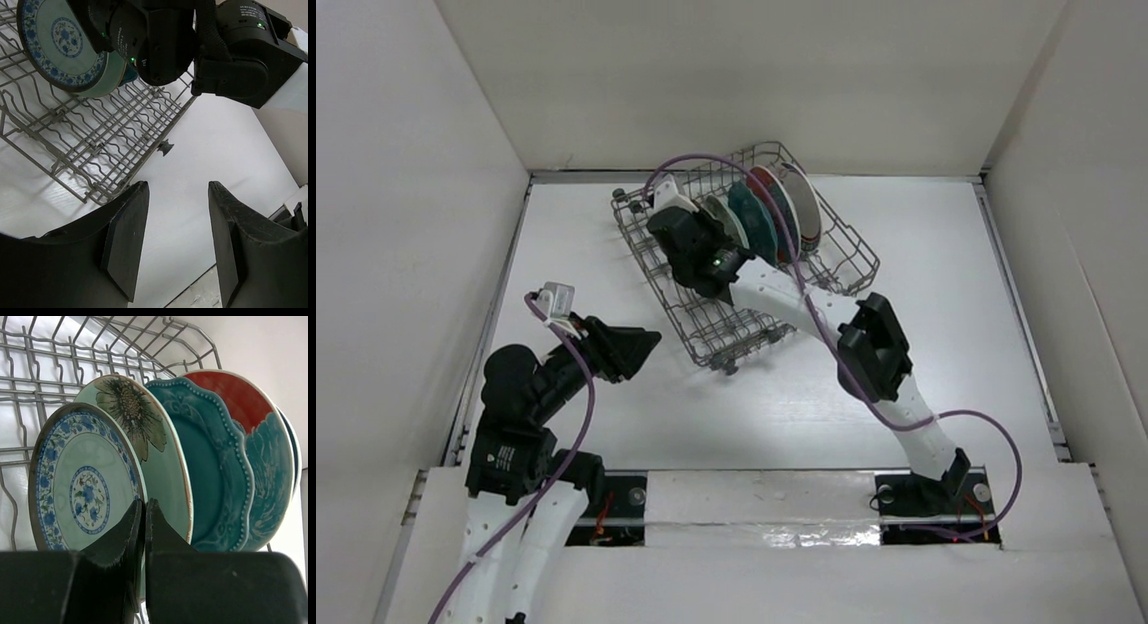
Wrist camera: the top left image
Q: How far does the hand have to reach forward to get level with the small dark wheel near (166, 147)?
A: about 202 mm
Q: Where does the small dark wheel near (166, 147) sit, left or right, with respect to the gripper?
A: left
